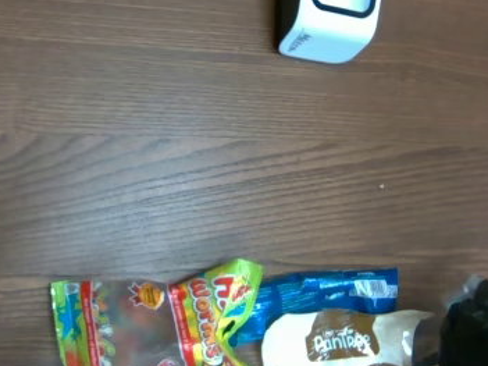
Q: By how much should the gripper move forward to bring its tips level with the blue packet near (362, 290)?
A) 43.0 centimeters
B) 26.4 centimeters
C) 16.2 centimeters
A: B) 26.4 centimeters
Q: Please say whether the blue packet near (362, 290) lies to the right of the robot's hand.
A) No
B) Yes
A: B) Yes
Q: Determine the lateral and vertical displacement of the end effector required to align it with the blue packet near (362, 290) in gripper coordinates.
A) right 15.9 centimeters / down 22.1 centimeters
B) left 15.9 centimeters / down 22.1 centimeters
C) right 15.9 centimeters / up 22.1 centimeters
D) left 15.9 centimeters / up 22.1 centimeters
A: A) right 15.9 centimeters / down 22.1 centimeters
